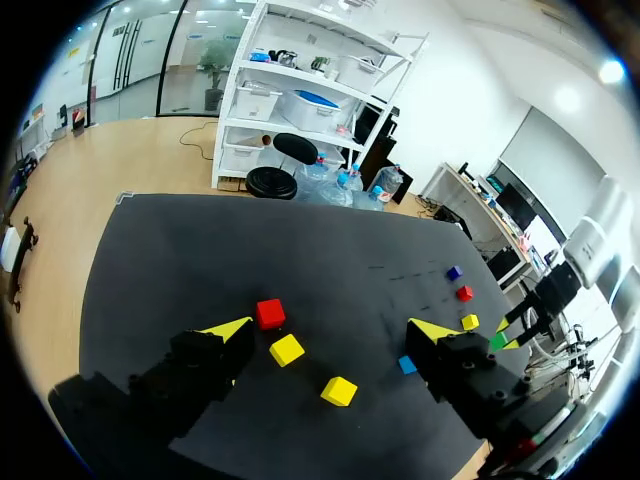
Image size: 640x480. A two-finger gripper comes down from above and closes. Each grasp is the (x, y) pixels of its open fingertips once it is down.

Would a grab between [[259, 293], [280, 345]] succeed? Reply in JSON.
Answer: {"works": false, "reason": "blocked"}

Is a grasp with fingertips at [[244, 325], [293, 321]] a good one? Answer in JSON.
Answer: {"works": true}

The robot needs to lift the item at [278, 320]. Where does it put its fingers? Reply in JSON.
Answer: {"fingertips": [[249, 321], [286, 314]]}

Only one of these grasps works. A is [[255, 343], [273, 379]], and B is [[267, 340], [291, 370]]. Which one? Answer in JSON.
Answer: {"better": "B", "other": "slips"}

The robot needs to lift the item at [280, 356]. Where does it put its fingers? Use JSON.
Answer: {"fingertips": [[268, 363], [299, 341]]}

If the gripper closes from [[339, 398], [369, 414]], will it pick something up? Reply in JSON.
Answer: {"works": false, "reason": "finger_hits_object"}

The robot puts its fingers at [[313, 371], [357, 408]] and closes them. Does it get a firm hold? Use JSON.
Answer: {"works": true}

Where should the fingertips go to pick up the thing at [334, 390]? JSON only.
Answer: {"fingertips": [[318, 383], [350, 401]]}

